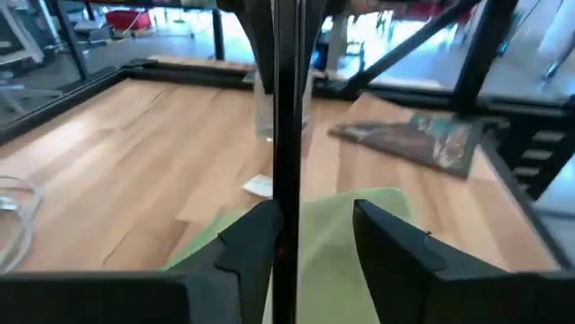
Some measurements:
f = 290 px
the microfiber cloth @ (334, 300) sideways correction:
2.7 centimetres to the right
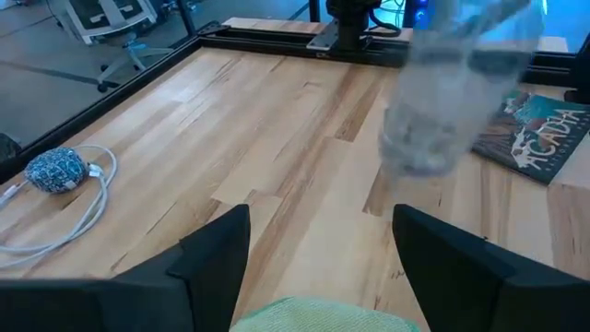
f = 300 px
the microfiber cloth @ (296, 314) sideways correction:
1.1 centimetres to the left
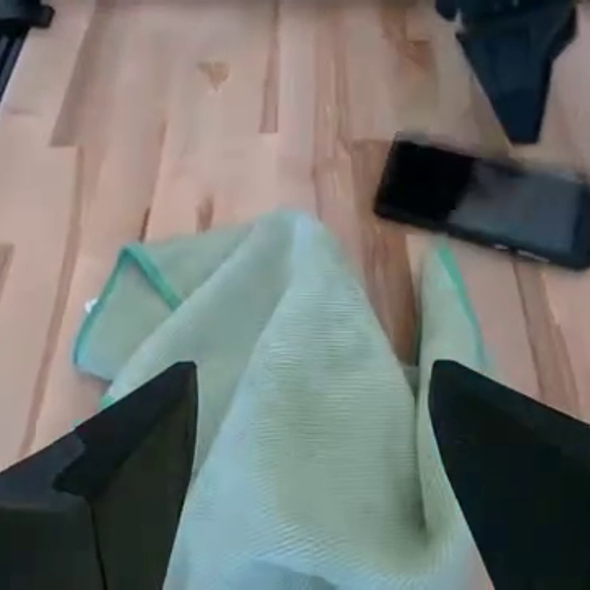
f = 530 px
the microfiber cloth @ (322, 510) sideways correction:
1.1 centimetres to the right
